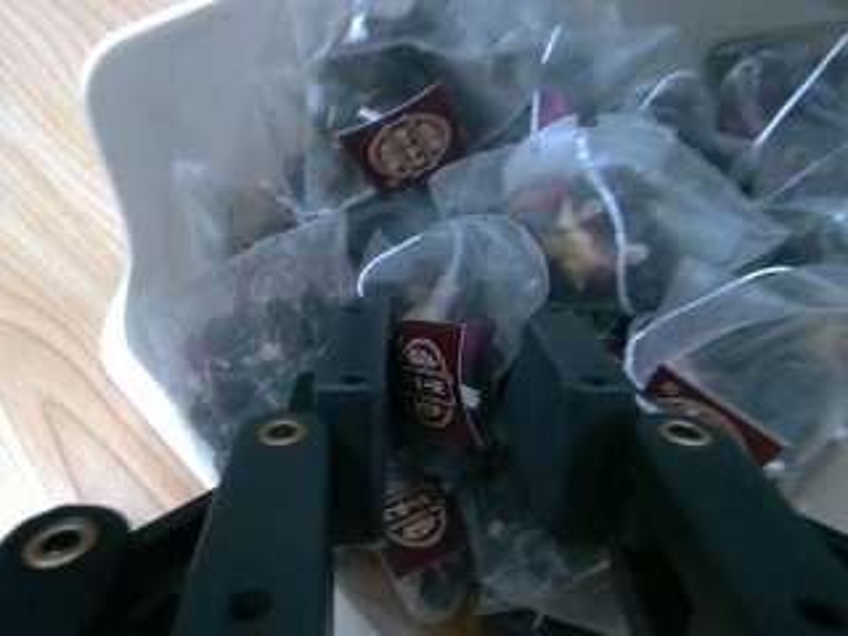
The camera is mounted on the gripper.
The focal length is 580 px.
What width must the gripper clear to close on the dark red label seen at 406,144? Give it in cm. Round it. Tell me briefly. For the dark red label seen at 406,144, the width is 2 cm.
